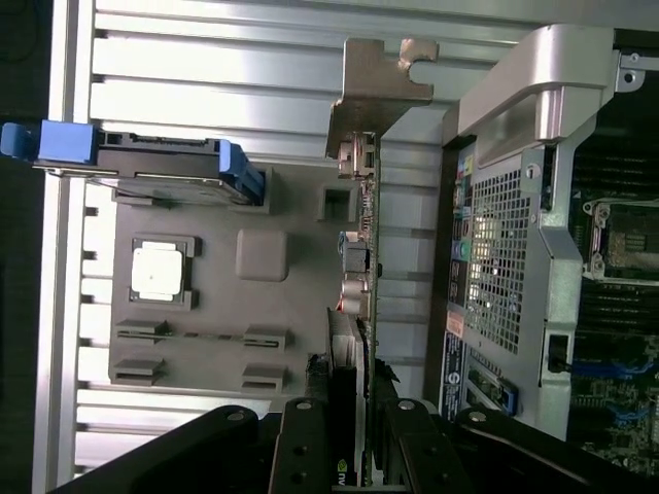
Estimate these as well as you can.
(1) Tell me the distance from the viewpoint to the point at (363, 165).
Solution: About 5 inches
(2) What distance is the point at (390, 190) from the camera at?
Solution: About 15 inches
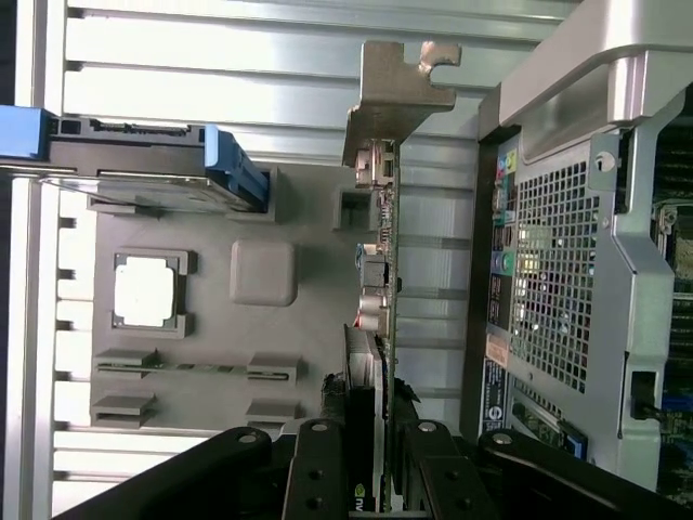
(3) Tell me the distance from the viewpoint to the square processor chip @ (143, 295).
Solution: About 12 inches
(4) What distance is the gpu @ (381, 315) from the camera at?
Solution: About 6 inches
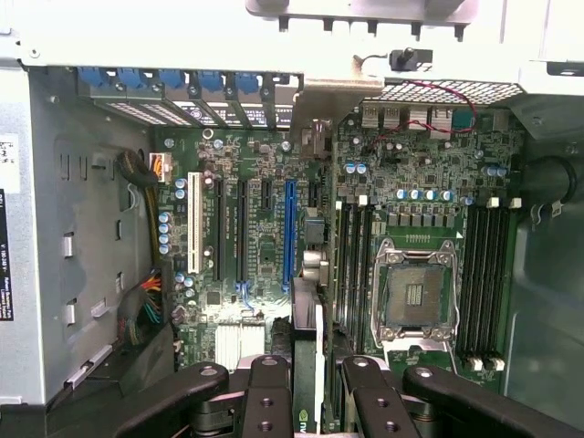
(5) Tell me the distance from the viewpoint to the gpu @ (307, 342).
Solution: About 5 inches
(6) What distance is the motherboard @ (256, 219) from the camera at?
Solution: About 12 inches
